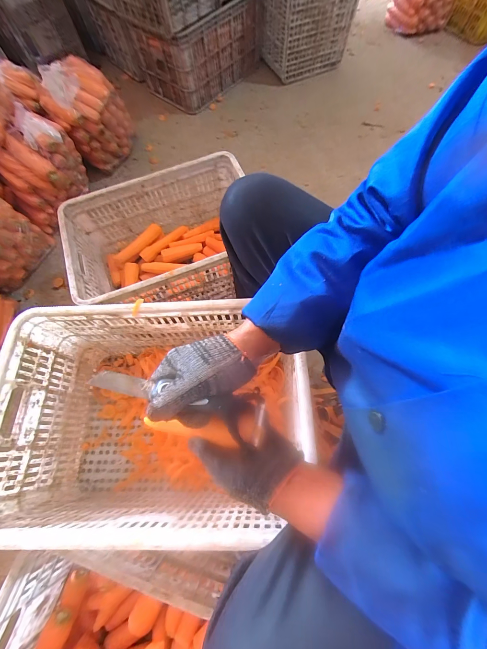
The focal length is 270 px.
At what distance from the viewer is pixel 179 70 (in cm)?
127.8

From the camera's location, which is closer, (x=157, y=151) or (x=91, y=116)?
(x=91, y=116)

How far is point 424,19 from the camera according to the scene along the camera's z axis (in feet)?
4.647

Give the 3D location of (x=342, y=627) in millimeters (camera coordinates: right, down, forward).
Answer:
(94, 287, 257)

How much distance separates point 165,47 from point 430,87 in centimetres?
123.3

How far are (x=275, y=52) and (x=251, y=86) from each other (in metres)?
0.183

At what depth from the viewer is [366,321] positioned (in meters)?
0.244

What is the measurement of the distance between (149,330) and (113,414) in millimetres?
310

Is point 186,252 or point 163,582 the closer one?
point 163,582

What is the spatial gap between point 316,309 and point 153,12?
162.0cm

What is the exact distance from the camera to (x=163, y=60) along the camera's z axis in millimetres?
1296

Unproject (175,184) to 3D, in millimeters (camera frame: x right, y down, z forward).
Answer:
(-213, -436, 846)

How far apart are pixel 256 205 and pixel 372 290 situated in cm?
25.0

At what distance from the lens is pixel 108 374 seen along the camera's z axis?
83.3 cm

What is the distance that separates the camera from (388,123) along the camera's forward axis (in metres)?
1.245

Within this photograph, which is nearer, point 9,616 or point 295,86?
point 9,616

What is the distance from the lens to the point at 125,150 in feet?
4.099

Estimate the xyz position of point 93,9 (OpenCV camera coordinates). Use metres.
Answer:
(-0.849, -1.784, 1.539)

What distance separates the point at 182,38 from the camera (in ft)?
3.847

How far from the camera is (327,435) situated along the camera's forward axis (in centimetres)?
74.6

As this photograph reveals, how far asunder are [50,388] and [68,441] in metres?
0.164

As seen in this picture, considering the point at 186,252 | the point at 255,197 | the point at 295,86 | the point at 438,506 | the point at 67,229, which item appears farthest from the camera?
the point at 295,86

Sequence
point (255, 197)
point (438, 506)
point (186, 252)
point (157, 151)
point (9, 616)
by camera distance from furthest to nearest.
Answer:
point (157, 151)
point (186, 252)
point (9, 616)
point (255, 197)
point (438, 506)
